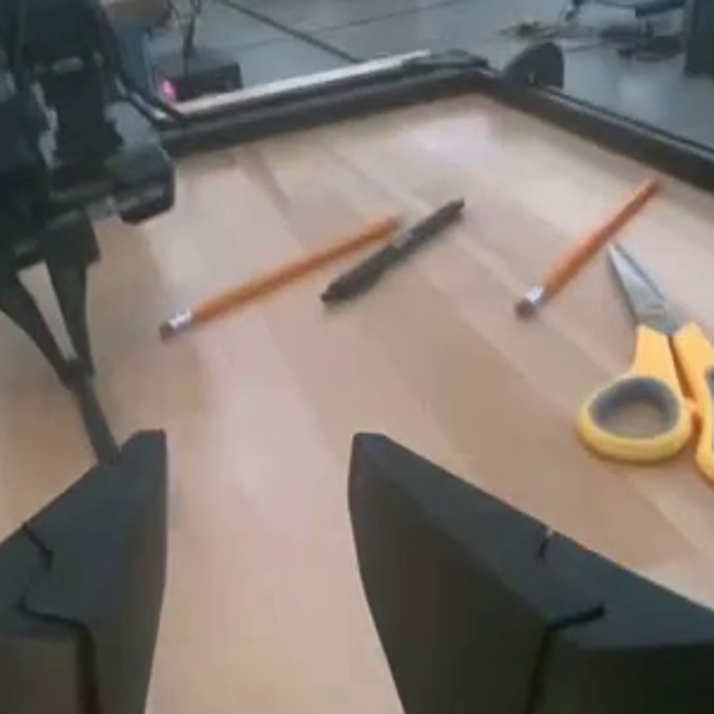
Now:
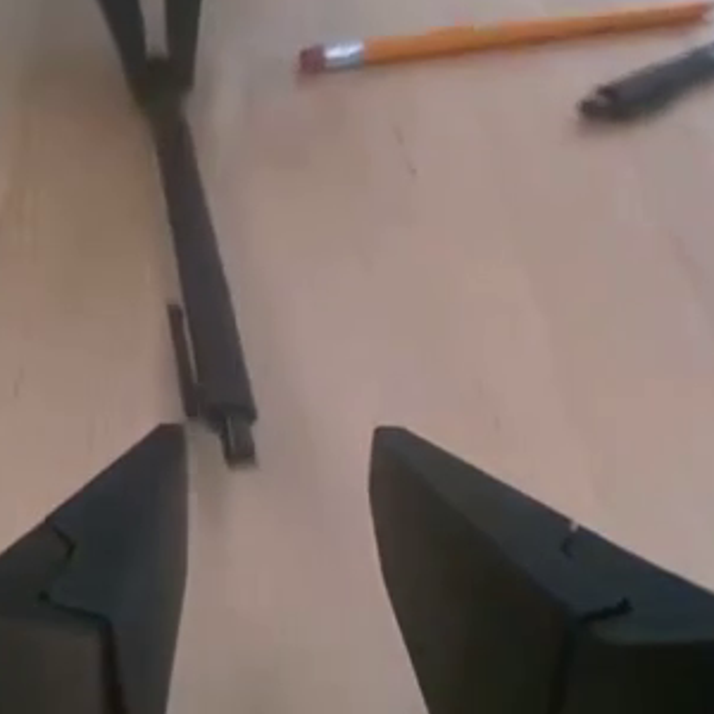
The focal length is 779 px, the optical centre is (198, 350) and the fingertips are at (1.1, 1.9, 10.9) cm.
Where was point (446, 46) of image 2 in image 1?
[244, 293]
